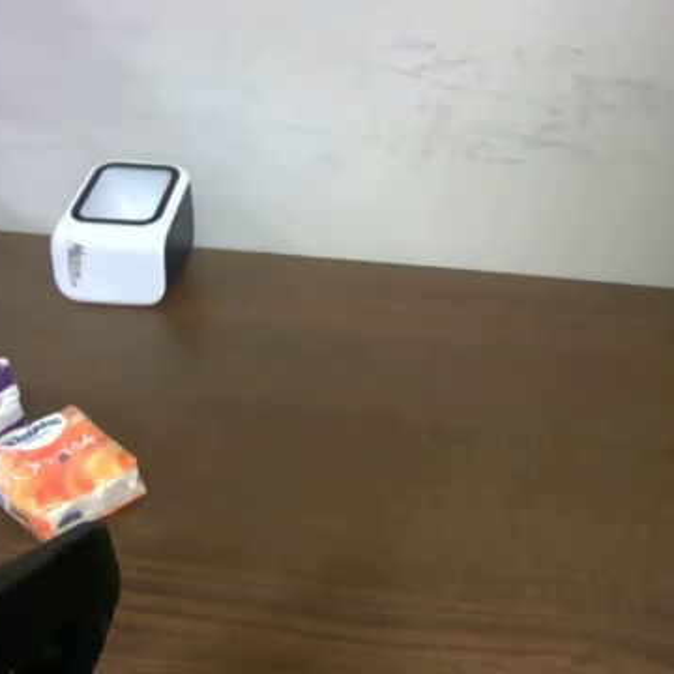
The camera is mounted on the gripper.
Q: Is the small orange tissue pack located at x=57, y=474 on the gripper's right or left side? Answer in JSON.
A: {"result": "left"}
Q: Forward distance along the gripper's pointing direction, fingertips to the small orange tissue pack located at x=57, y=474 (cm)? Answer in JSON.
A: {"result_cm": 16.9}
